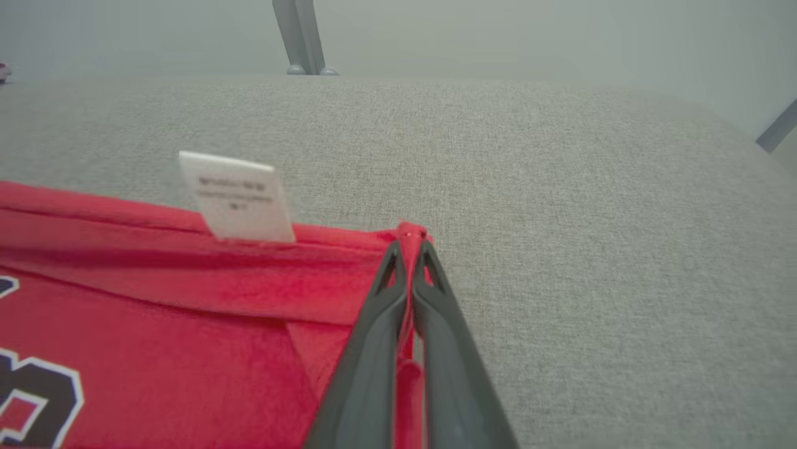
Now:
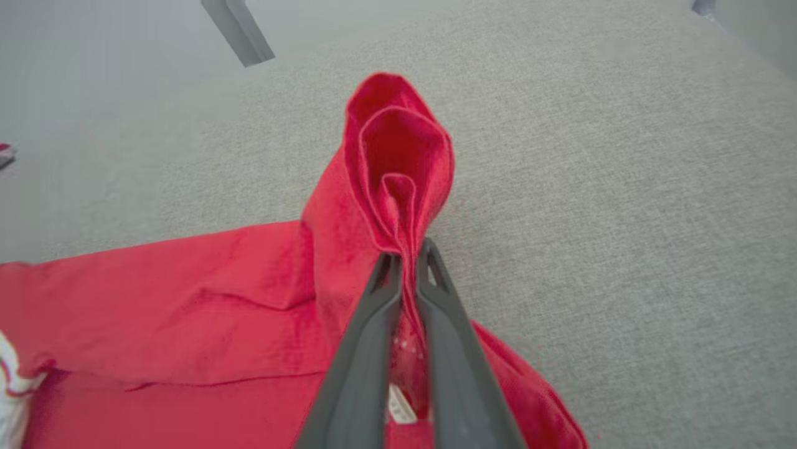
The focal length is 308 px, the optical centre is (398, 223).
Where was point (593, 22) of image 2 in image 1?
[706, 170]
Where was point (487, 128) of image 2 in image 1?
[576, 279]
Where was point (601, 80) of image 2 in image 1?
[720, 258]
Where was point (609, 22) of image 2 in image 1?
[725, 177]
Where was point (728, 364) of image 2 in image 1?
out of view
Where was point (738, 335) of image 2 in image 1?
out of view
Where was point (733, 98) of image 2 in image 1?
out of view
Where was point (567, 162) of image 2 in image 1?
[678, 375]
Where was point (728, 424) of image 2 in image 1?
out of view
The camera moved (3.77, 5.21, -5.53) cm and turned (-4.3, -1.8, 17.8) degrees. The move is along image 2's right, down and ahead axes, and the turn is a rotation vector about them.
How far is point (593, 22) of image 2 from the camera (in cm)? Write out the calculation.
In image 1: (706, 170)
Lens distortion: too large to triangulate
Depth ≈ 25.7 cm
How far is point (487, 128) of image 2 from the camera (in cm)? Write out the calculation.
In image 1: (576, 279)
Lens distortion: small
Corrected for the turn = (576, 279) rotated by (4.3, 1.8, -17.8) degrees = (593, 197)
Parallax in x = 593 − 487 = 106 px
Pixels from centre = 593 − 398 = 195 px
Depth = (focal length × move right − pixels from centre × move ahead) / parallax = (308 × 3.77 − 195 × (-5.53)) / 106 = (1161.16 − (-1078.35)) / 106 = 2239.51 / 106 = 21.1 cm
